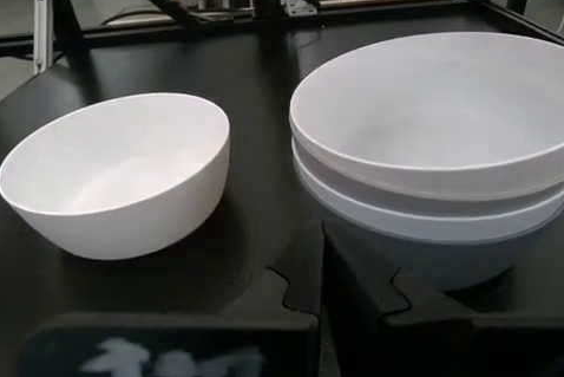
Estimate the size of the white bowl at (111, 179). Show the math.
True span ≈ 13.3 cm
Opposite edges: (16, 210), (228, 147)
Apparent span = √((228 - 16)² + (210 - 147)²) = 221 px
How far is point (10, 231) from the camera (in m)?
0.296
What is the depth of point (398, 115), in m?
0.280
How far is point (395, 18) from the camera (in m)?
0.663
